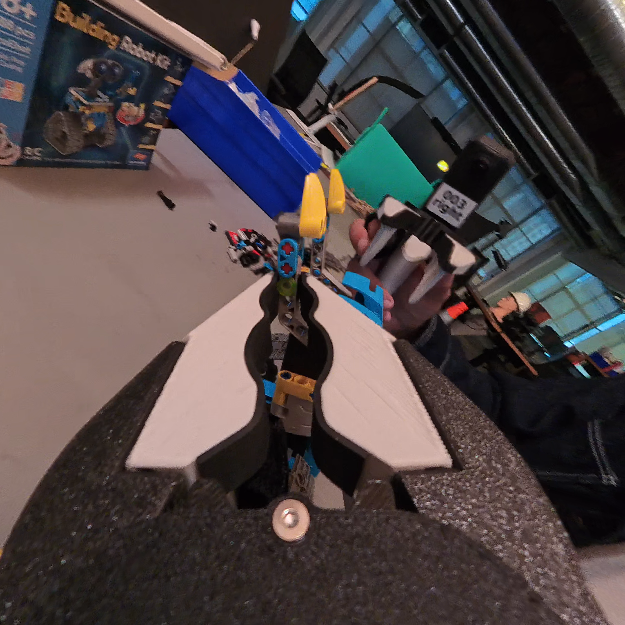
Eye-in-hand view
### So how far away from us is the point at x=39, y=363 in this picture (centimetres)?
17.8

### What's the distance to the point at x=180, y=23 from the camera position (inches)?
11.4

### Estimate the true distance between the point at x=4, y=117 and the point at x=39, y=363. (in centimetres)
17.5

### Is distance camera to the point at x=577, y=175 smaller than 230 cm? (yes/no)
No.

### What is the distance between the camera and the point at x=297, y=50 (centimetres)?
301.4

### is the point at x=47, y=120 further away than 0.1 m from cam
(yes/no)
Yes.

